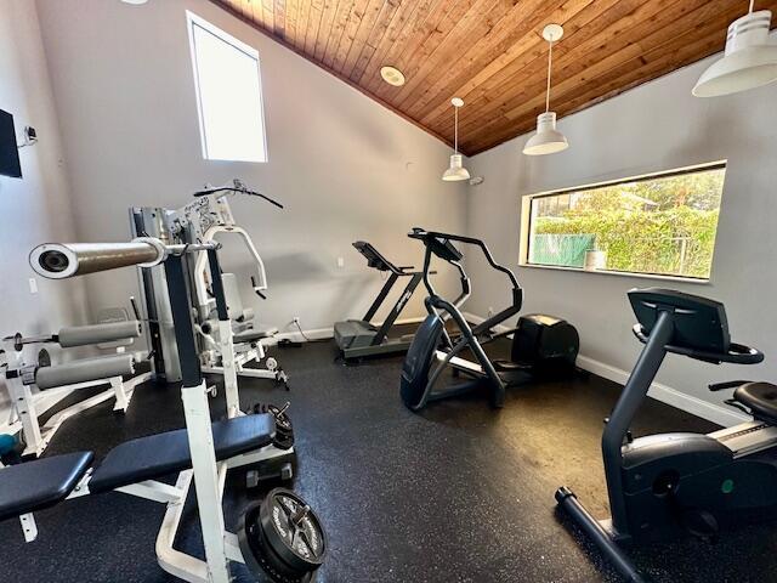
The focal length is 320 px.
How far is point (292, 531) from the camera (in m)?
1.208
